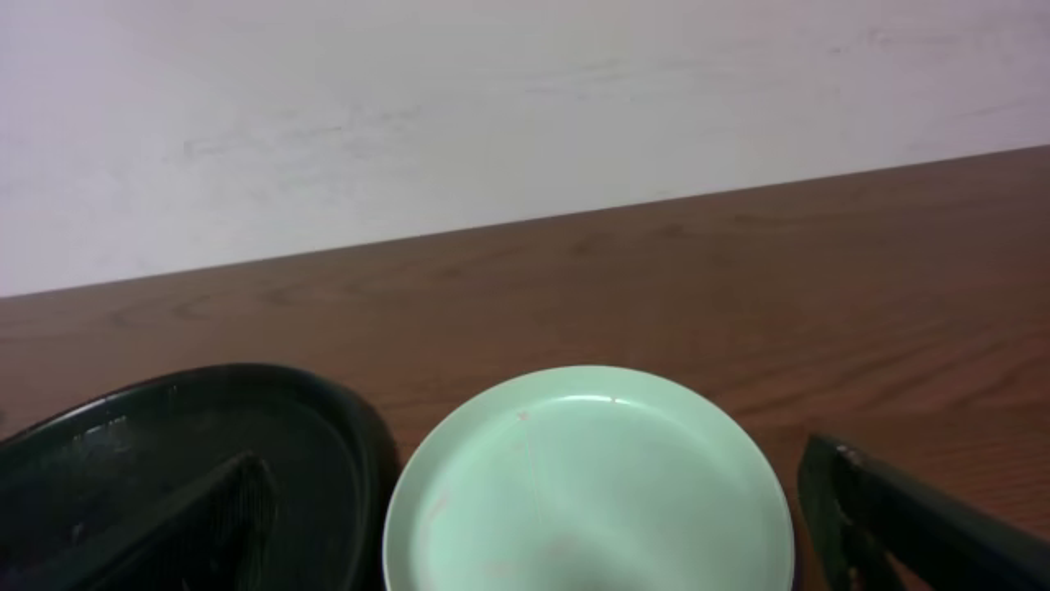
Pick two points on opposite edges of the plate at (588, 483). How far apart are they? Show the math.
Real span ~ 18.5 cm
Opposite edges: (401, 478), (775, 478)
Span in the image = 775 - 401 = 374 px
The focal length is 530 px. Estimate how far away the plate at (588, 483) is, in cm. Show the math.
Depth = focal length * real span / span in the image = 530 * 18.5 / 374 = 26.2 cm
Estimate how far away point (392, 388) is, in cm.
40.0
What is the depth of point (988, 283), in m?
0.385
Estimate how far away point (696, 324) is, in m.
0.403
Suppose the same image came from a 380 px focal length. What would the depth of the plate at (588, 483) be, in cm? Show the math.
Depth = focal length * real span / span in the image = 380 * 18.5 / 374 = 18.8 cm
